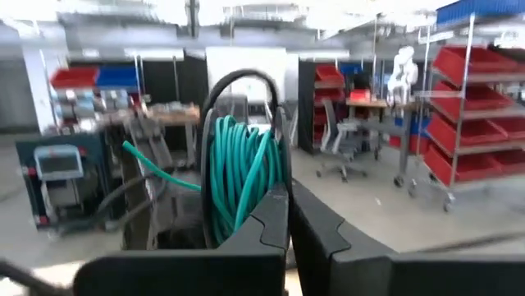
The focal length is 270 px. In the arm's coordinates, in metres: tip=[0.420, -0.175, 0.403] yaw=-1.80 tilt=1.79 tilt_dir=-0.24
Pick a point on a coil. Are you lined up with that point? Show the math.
Coil: pixel (247, 165)
Going straight down, the gripper lands at: (289, 195)
Gap right in the image ≈ -0.018 m
Gap up in the image ≈ 0.009 m
Image right, in the arm's axes = (cos(yaw), sin(yaw)) = (cos(-1.80), sin(-1.80)) = (-0.227, -0.974)
Image up, in the arm's axes = (-sin(yaw), cos(yaw)) = (0.974, -0.227)
Move = gap right · image right + gap up · image up = -0.018 · (-0.227, -0.974) + 0.009 · (0.974, -0.227) = (0.013, 0.015) m
New position = tip + move = (0.420, -0.175) + (0.013, 0.015) = (0.433, -0.160) m
Length of the move = √(0.013² + 0.015²) = 0.01985 m
Lined up (within 0.02 m)? 0.01985 < 0.02, so yes
